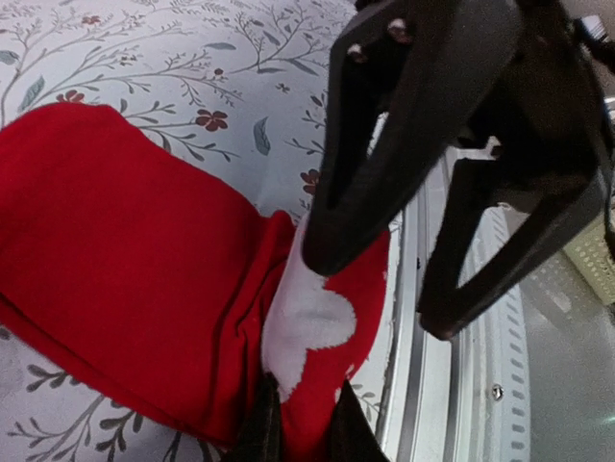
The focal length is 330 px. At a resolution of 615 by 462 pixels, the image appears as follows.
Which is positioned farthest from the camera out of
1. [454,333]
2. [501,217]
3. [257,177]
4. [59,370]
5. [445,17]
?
[501,217]

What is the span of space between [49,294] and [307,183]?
0.411 feet

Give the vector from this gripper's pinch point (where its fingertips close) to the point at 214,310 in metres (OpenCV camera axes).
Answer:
(-0.030, -0.024, 0.008)

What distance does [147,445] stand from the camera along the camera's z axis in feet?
0.242

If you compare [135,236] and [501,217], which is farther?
[501,217]

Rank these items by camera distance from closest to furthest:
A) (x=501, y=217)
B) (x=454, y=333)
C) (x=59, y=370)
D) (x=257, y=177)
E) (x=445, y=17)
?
1. (x=445, y=17)
2. (x=59, y=370)
3. (x=454, y=333)
4. (x=257, y=177)
5. (x=501, y=217)

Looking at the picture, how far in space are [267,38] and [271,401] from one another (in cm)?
25.7

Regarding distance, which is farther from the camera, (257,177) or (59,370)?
(257,177)

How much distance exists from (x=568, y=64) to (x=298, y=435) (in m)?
0.116

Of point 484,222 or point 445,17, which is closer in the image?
point 445,17

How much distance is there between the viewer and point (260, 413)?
0.235ft

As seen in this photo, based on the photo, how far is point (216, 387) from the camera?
0.088 meters

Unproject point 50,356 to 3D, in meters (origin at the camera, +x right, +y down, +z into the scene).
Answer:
(-0.074, 0.038, 0.070)

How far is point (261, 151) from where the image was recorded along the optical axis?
16.1 cm

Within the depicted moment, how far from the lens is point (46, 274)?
0.077m

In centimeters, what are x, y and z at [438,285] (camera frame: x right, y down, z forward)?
(4.7, 2.1, 10.8)

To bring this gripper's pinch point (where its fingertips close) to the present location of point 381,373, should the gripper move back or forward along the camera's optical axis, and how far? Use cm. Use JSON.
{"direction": "forward", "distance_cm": 3.2}

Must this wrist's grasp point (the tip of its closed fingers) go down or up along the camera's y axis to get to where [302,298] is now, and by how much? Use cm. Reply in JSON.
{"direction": "up", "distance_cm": 3.1}

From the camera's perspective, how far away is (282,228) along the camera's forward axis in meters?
0.131

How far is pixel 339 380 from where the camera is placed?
3.03 inches

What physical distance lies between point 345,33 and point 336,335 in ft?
0.294

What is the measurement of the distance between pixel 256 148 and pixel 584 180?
0.143 meters

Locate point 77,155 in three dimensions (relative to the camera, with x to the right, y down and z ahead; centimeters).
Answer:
(-8.5, -2.6, 10.0)

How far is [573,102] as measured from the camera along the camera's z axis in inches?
2.51

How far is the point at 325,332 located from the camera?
8.3 centimetres

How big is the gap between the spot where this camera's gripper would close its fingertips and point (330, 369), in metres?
0.024

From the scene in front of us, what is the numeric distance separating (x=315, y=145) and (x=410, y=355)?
0.124m
